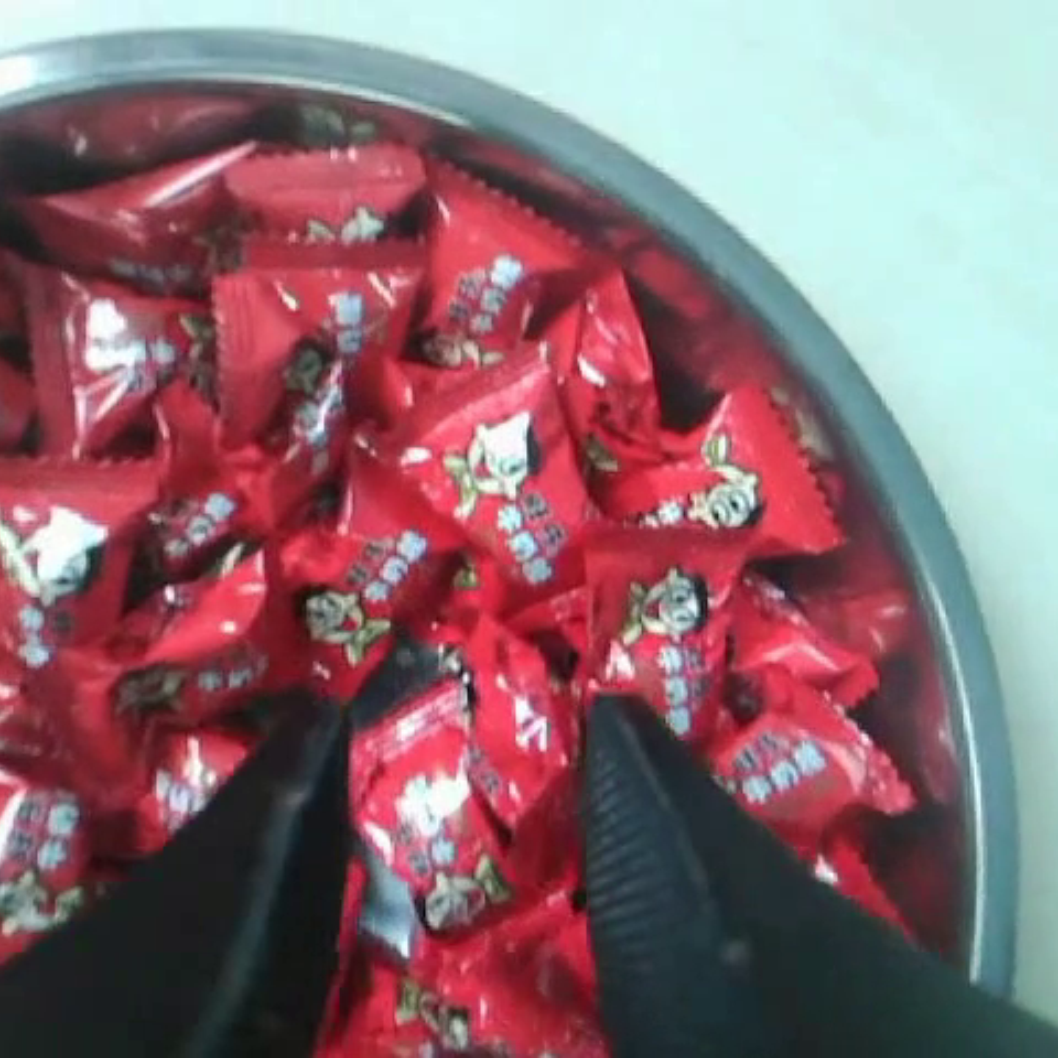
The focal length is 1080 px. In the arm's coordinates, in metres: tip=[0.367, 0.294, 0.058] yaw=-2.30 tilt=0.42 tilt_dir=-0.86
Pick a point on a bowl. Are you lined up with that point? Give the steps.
Bowl: at (76, 111)
Where the gripper would land: (446, 698)
Error right in the picture ~ -0.058 m
Error up in the picture ~ 0.090 m
Picture right, in the arm's axes = (cos(yaw), sin(yaw)) = (cos(-2.30), sin(-2.30)) = (-0.666, -0.746)
Picture up, in the arm's axes = (-sin(yaw), cos(yaw)) = (0.746, -0.666)
Move = error right * picture right + error up * picture up = -0.058 * (-0.666, -0.746) + 0.090 * (0.746, -0.666) = (0.106, -0.017) m
Target = tip + move = (0.367, 0.294) + (0.106, -0.017) = (0.473, 0.277) m
Length of the move = sqrt(0.106**2 + (-0.017)**2) = 0.107 m
Lined up (within 0.02 m)? 0.107 >= 0.02, so no
